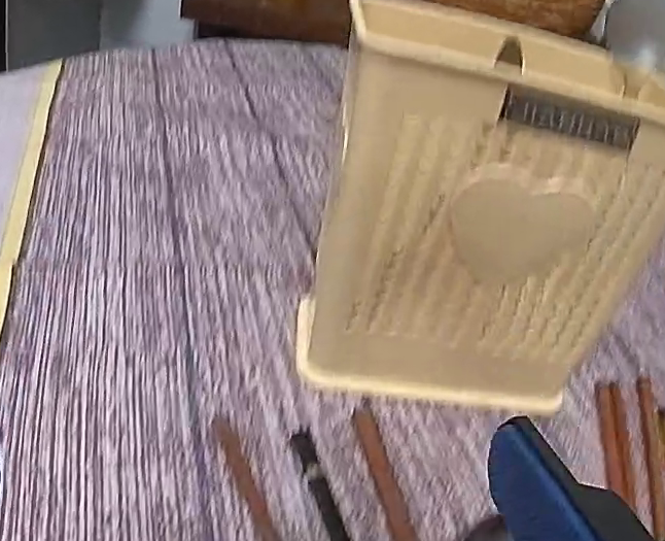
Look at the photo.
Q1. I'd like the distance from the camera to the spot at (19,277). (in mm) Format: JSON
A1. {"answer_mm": 285}

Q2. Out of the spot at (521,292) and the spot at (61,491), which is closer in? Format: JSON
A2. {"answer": "spot at (61,491)"}

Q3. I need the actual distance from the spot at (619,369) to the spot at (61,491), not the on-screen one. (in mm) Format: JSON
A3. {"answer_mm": 285}

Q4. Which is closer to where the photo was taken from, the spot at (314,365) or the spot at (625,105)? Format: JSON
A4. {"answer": "spot at (625,105)"}

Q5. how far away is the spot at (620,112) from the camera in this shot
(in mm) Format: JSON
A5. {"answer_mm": 194}

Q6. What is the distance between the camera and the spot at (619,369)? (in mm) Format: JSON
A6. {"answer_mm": 325}

